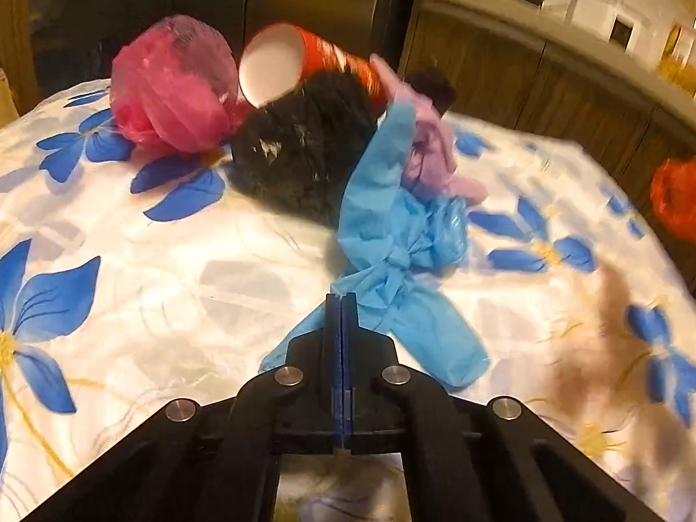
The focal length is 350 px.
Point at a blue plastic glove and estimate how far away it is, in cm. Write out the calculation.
Pixel: (392, 235)
Edges: (379, 126), (414, 357)
Apparent span = √((414 - 379)² + (357 - 126)²) = 234 px
Actual span ≈ 9.8 cm
Depth = focal length · actual span / apparent span = 350 · 9.8 / 234 = 14.7 cm
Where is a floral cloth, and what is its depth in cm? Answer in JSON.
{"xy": [75, 278], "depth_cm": 12.2}
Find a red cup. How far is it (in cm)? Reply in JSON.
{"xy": [281, 54], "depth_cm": 18.3}
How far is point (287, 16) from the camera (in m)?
0.722
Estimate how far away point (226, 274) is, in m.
0.147
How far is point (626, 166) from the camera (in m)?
0.612
